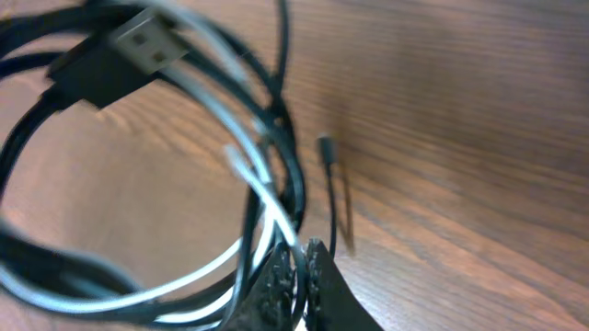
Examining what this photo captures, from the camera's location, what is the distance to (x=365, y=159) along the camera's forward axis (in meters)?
0.240

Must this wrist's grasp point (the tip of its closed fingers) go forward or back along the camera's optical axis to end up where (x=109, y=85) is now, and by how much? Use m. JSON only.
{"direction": "back", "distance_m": 0.018}

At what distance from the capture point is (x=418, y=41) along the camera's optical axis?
24.6cm

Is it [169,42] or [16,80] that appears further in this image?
[16,80]

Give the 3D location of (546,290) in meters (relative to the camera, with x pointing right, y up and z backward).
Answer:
(0.152, -0.076, -0.177)

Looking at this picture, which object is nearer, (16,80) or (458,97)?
(458,97)

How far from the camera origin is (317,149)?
0.259 metres

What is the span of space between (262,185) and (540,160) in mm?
201

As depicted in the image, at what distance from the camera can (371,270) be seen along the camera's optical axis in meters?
0.218

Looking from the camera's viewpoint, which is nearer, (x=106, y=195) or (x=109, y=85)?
(x=109, y=85)

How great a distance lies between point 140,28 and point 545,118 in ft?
0.797

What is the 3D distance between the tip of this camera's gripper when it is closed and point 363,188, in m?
0.152

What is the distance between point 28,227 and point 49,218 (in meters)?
0.042

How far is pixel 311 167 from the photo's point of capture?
0.843ft

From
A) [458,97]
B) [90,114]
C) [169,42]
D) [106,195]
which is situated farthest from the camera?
[90,114]

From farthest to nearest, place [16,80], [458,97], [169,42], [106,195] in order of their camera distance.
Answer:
[16,80] > [106,195] > [458,97] > [169,42]

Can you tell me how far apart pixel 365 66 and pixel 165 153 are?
229 millimetres

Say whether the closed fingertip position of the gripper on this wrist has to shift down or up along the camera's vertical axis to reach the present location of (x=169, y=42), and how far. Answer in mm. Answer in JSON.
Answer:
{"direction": "up", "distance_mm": 64}

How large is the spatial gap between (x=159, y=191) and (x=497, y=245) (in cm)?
30.5

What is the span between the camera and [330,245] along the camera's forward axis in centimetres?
23.5

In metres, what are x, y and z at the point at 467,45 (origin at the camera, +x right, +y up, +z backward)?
(0.137, 0.092, -0.230)

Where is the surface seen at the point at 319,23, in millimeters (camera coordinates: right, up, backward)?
(27, 137, -290)

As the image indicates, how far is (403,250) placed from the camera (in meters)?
0.213

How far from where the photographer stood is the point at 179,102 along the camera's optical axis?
1.120 ft

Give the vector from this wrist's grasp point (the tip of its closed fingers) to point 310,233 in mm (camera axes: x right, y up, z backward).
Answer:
(15, -21, -148)

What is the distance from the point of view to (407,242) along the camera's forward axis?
213mm

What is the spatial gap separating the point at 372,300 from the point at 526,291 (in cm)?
9.4
